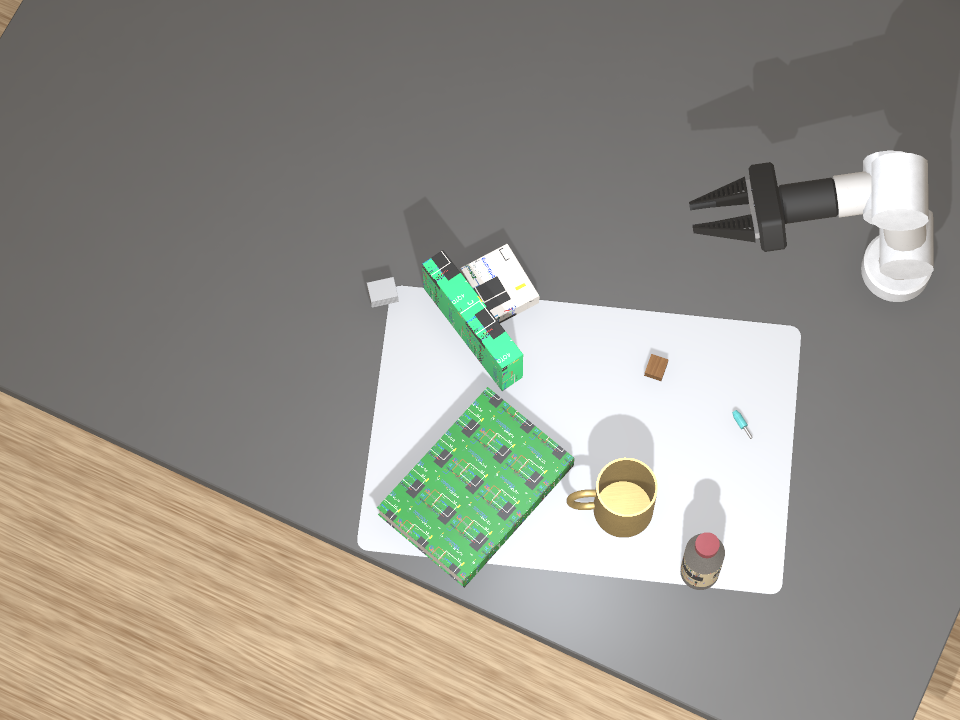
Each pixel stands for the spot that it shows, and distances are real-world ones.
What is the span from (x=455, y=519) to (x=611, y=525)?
201mm

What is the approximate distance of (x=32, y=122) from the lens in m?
3.496

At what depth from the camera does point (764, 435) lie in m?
3.334

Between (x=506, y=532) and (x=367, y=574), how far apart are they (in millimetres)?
797

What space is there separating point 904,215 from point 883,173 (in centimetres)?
5.9

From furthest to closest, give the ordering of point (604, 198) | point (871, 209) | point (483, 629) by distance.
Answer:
point (483, 629)
point (604, 198)
point (871, 209)

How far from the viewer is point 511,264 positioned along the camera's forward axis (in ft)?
11.116

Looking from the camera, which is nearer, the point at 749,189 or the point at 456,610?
the point at 749,189

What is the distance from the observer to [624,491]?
3.305 metres

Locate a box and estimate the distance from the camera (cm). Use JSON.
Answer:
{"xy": [472, 320], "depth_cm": 329.3}

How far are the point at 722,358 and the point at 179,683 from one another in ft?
3.638

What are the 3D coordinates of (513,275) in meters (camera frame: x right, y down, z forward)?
(0.045, -0.113, 3.383)

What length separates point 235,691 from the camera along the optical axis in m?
3.955

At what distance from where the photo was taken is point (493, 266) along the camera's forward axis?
338.7cm

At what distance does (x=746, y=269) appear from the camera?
3415 millimetres

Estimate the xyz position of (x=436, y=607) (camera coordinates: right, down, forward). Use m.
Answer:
(-0.069, 0.390, 3.998)

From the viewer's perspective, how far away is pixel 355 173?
3.467 metres

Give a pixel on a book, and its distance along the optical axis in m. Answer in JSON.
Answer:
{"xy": [475, 486], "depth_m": 3.279}
